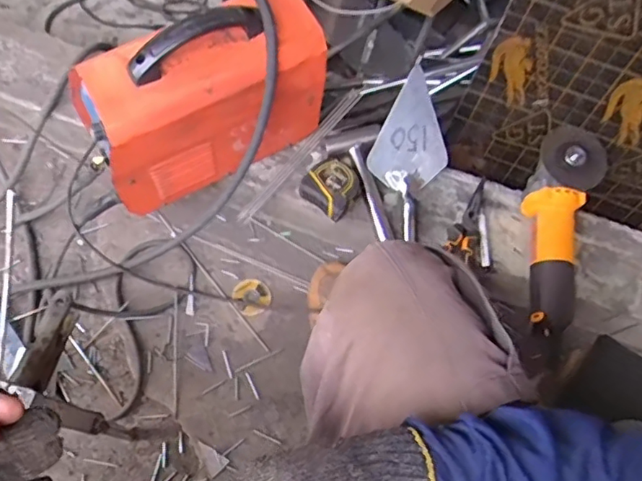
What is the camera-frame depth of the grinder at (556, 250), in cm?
81.5
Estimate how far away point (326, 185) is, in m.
0.830
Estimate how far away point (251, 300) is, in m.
0.921
